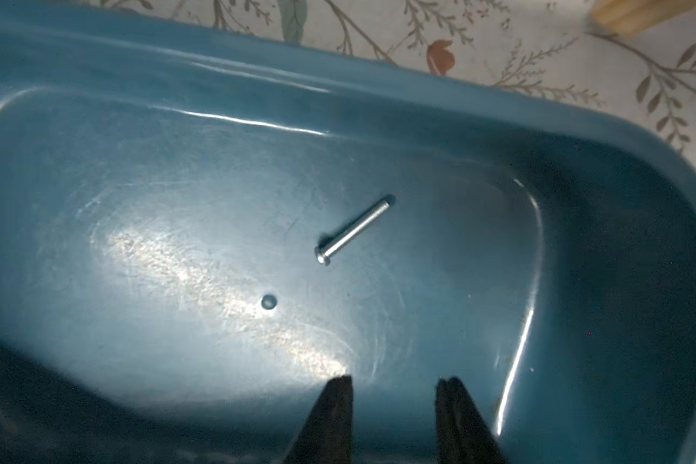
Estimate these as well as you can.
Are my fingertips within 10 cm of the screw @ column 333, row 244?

Yes.

